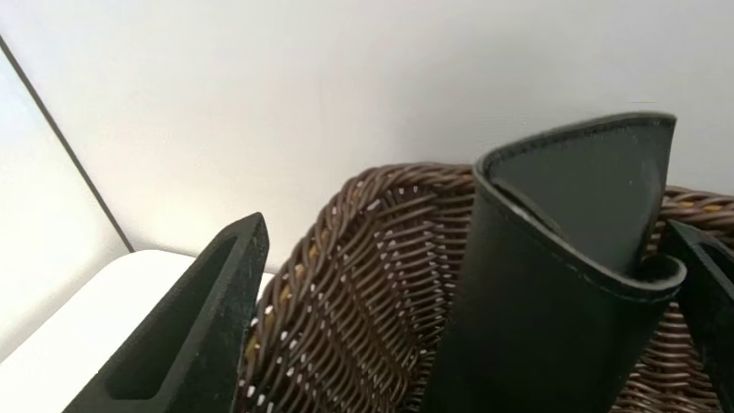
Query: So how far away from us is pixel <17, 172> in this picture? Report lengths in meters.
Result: 0.356
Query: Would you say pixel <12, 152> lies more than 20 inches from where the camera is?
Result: no
